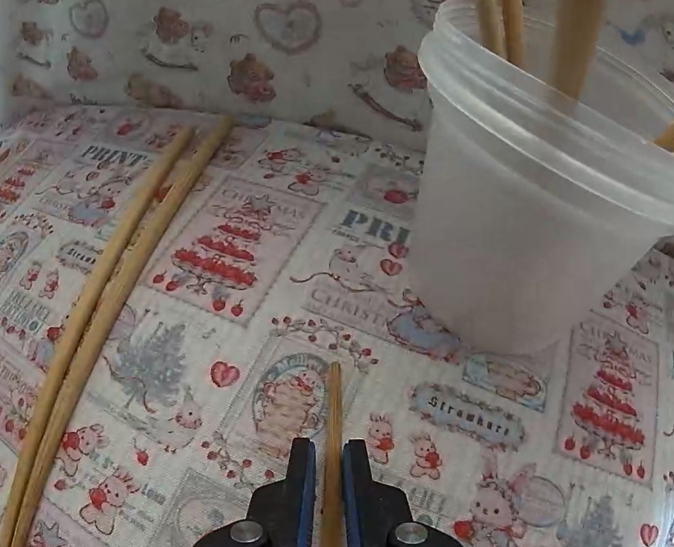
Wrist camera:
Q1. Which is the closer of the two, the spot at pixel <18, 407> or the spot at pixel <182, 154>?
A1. The spot at pixel <18, 407>.

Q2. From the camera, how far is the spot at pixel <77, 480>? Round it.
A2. Approximately 11 centimeters.

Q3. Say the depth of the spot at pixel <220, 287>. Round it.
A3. Approximately 16 centimeters.

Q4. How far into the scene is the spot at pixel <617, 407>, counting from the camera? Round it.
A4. Approximately 14 centimeters.

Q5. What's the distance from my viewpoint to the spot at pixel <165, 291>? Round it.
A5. Approximately 16 centimeters.

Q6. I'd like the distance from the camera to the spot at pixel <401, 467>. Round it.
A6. Approximately 12 centimeters.

